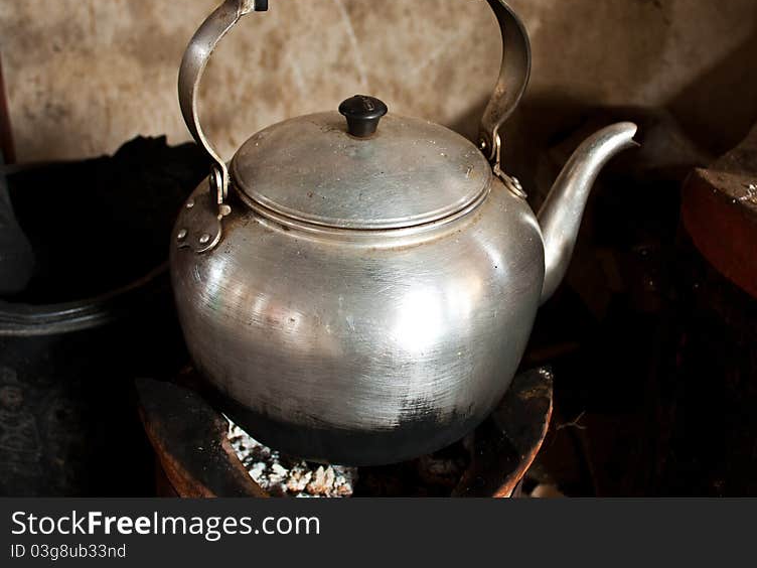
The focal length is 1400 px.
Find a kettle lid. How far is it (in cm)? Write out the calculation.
Location: (361, 168)
Endpoints: (231, 166), (490, 172)
Apparent size = sqrt((490 - 231)^2 + (172 - 166)^2) = 259 px
True size: about 15.4 cm
Depth = focal length * true size / apparent size = 1400 * 15.4 / 259 = 83.2 cm
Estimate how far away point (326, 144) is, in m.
0.835
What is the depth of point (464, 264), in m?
0.813
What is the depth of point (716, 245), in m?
1.022
